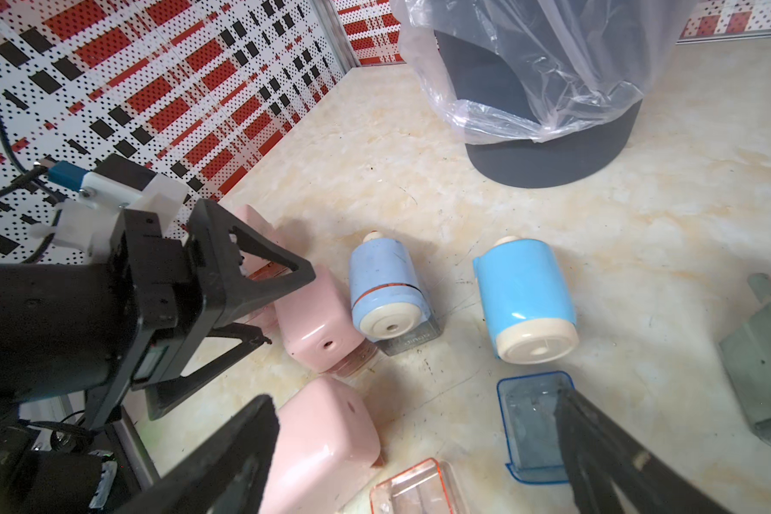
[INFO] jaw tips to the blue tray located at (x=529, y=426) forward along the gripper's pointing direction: 2.9 in.
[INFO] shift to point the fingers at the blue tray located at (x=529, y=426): Right: 3.3 in and down: 4.5 in.
